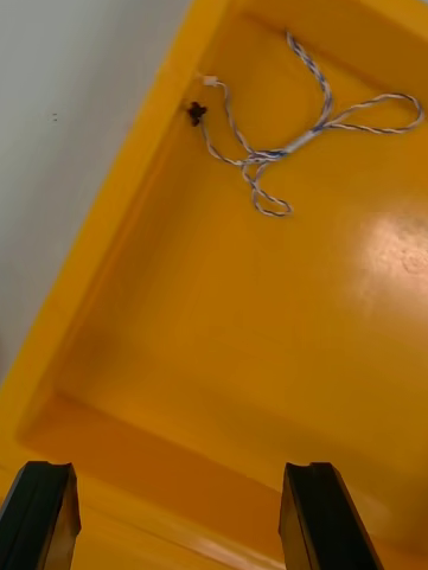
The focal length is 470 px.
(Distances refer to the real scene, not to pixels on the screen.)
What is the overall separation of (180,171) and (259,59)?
84 millimetres

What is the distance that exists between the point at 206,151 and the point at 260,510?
0.228 m

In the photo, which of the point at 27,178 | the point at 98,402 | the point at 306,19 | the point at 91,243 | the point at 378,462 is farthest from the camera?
the point at 378,462

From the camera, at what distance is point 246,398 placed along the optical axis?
1.053 feet

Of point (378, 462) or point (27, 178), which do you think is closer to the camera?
point (27, 178)

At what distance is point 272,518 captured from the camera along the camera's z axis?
0.999 ft

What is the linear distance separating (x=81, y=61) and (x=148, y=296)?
152mm

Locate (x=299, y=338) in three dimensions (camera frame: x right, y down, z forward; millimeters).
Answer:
(56, 35, 317)

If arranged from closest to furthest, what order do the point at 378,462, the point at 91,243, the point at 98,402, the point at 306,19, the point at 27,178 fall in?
1. the point at 91,243
2. the point at 306,19
3. the point at 27,178
4. the point at 98,402
5. the point at 378,462

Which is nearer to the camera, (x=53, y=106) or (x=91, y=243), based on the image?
(x=91, y=243)

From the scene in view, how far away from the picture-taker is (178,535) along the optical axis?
261 mm

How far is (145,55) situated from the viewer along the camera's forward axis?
0.274 meters

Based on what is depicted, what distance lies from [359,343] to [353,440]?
0.227 feet

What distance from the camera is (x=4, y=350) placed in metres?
0.297

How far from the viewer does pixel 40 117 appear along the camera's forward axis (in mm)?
273

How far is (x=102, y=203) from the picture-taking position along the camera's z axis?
0.731 ft

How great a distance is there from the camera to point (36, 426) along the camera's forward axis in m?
0.262

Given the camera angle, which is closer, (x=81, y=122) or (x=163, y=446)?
(x=81, y=122)

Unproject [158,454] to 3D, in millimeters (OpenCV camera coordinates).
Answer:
(-36, 107, 304)

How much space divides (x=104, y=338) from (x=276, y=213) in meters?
0.136

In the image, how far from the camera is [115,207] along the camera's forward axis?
8.82 inches

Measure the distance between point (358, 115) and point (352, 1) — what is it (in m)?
0.081

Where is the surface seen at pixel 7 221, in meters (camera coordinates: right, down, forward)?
(-0.129, -0.040, 0.282)
